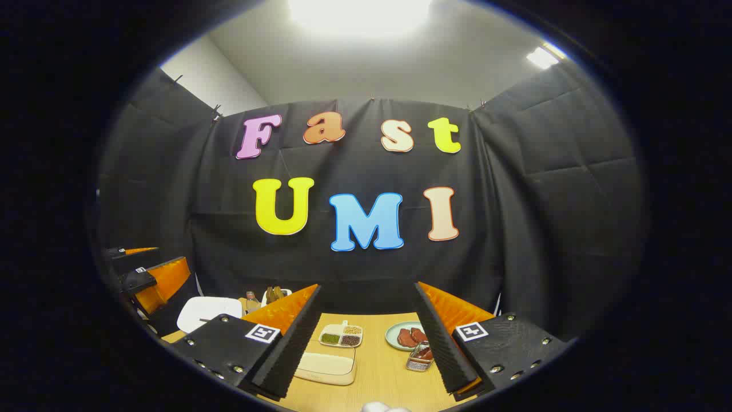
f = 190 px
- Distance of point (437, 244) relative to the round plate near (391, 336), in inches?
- Roughly 21.5 inches in a straight line.
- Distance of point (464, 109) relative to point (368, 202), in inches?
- Roughly 44.5 inches in a straight line.
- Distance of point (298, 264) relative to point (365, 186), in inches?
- Roughly 20.9 inches in a straight line.
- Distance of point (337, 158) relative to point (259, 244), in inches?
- Roughly 24.8 inches in a straight line.
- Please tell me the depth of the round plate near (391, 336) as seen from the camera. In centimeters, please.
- The depth is 51.1 centimeters.
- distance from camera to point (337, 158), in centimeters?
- That's 87.8 centimeters.
